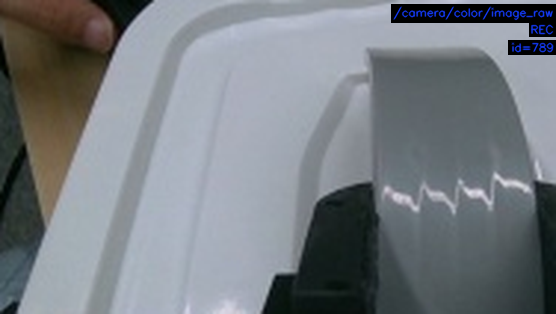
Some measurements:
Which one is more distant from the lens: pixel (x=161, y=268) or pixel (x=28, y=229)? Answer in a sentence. Comparing pixel (x=161, y=268) with pixel (x=28, y=229), the object at greater depth is pixel (x=28, y=229).
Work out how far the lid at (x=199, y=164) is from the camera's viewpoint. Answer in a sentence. The estimated depth of the lid at (x=199, y=164) from the camera is 23.4 cm.
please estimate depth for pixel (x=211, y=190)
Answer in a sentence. Judging by eye, pixel (x=211, y=190) is 22.6 cm from the camera.
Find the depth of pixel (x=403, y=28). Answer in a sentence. The distance from the camera to pixel (x=403, y=28) is 26.3 cm.
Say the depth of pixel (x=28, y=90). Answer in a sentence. Pixel (x=28, y=90) lies at roughly 38.7 cm from the camera.
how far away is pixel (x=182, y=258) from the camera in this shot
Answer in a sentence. The estimated depth of pixel (x=182, y=258) from the camera is 21.2 cm.
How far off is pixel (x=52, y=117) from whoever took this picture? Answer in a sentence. In this image, the depth of pixel (x=52, y=117) is roughly 37.3 cm.
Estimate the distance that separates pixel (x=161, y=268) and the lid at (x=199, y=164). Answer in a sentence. As the crow flies, pixel (x=161, y=268) to the lid at (x=199, y=164) is 4.1 cm.
